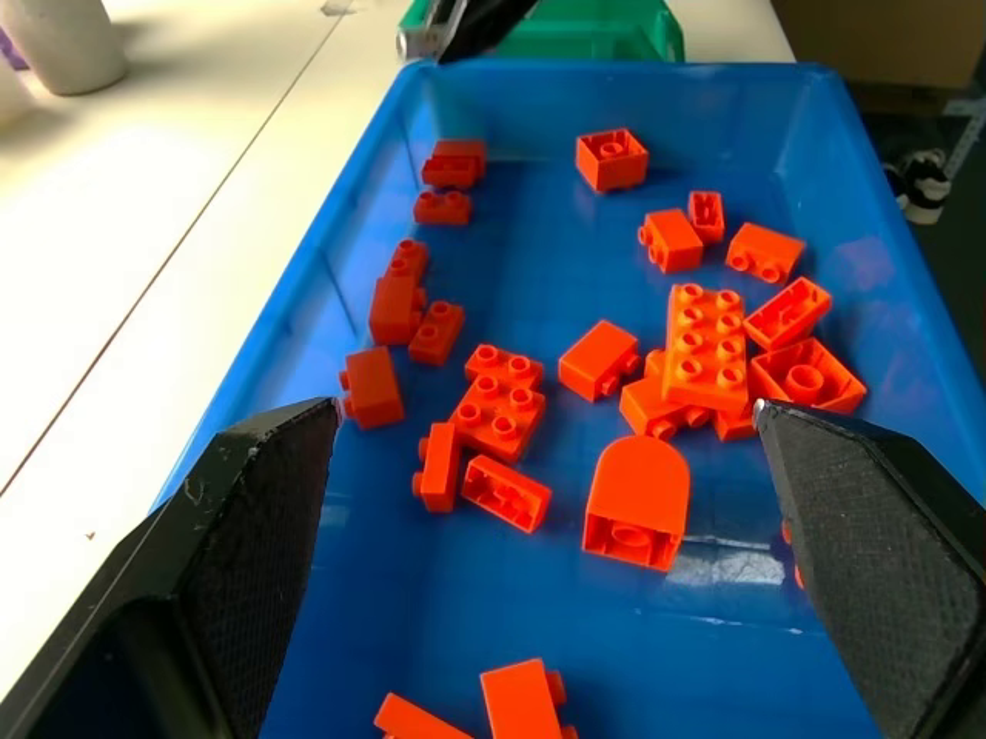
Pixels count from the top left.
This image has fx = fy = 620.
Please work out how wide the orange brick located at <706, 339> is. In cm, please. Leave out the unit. 2.9
